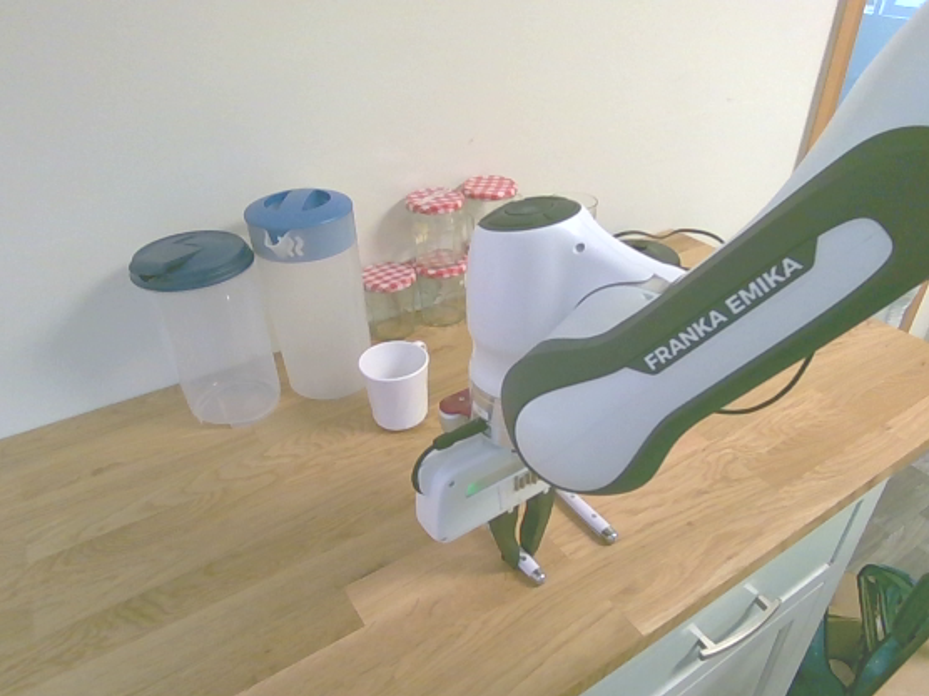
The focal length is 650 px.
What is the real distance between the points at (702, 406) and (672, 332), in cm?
4.1
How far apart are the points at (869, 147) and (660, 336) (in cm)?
11.0
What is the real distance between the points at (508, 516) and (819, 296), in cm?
35.2
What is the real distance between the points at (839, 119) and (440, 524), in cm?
36.7
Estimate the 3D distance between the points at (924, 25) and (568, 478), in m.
0.256
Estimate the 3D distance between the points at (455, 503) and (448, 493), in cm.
1.5
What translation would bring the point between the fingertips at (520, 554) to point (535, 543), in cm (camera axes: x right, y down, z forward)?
1.4, -1.4, -1.3
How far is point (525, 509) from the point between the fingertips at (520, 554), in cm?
5.2
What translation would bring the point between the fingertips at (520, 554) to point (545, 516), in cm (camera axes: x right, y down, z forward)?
2.2, -4.2, -2.7
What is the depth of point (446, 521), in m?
0.508
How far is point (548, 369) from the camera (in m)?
0.347
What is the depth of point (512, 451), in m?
0.515
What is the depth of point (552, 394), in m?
0.344
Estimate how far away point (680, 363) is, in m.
0.310
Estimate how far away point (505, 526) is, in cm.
57.4
